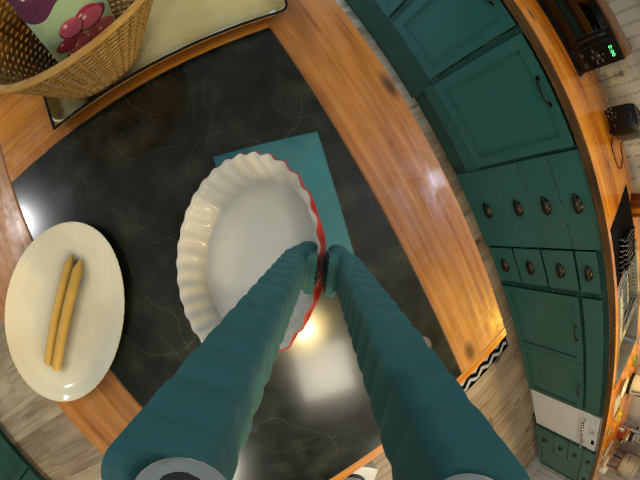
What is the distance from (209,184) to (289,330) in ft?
0.74

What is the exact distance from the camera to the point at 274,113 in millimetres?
499

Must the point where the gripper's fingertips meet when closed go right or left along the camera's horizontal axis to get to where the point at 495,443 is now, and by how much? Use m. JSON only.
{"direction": "right", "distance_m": 0.044}

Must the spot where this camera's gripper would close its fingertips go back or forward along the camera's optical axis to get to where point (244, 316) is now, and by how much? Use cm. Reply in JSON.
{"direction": "back", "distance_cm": 17.9}

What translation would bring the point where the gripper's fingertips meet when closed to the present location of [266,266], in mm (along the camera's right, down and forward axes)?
(-66, 4, 60)

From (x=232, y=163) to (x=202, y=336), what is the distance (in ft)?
0.76

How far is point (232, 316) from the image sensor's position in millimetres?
121

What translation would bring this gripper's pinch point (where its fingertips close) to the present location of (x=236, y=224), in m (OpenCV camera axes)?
(-0.115, -0.049, 0.098)

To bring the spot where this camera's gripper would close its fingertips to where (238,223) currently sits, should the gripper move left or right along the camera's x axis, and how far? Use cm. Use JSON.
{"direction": "left", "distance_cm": 11.1}

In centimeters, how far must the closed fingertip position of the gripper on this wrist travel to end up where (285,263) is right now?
7.5

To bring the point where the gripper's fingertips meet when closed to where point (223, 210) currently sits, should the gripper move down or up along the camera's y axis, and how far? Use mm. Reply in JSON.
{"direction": "up", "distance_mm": 71}

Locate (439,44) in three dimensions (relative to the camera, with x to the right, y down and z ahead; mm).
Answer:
(554, -906, 1115)

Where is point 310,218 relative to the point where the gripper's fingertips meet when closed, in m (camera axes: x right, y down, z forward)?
(-0.011, -0.052, 0.031)

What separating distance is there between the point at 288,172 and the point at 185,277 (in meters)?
0.23

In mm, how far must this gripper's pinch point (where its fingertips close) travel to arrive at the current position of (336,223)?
240

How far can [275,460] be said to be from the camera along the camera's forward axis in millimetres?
506

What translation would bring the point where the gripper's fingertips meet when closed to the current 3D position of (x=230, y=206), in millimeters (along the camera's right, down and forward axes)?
(-128, -75, 110)

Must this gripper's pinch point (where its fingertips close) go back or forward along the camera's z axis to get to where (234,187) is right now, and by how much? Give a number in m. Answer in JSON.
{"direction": "forward", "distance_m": 0.101}

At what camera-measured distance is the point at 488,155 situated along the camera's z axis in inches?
50.08

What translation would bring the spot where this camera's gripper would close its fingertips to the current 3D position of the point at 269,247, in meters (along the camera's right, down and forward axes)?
(-0.062, -0.019, 0.060)
